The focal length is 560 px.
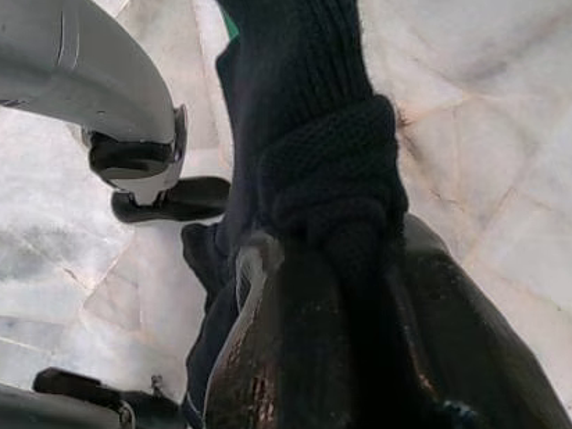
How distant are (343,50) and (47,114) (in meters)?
0.371

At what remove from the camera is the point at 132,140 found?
49.6 cm

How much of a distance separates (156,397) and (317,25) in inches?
30.94

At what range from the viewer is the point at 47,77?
14.27 inches

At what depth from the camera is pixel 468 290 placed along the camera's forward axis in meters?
0.065

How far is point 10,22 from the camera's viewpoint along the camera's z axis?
32.8cm

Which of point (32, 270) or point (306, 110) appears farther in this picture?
point (32, 270)

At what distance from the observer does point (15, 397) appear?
35.9 cm

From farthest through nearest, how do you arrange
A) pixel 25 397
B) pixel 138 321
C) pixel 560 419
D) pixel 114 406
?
1. pixel 138 321
2. pixel 114 406
3. pixel 25 397
4. pixel 560 419

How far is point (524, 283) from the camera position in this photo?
0.880 meters

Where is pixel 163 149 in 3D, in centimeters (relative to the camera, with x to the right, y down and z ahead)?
(-11.3, -6.0, 52.2)

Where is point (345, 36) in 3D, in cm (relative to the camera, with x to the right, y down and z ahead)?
(0.8, -2.6, 8.3)

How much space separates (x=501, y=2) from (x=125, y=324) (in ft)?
2.797

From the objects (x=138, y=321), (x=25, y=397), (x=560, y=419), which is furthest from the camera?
(x=138, y=321)

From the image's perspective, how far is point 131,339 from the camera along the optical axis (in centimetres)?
82.9

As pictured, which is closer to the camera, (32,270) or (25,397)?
(25,397)

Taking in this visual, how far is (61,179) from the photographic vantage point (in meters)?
0.906

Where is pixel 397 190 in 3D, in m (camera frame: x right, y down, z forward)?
(0.016, -0.003, 0.082)

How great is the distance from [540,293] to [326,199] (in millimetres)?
899

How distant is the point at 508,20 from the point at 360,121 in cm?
106.4

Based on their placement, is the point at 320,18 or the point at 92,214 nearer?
the point at 320,18

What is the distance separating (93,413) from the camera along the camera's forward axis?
17.48 inches

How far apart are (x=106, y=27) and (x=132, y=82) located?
4.5cm
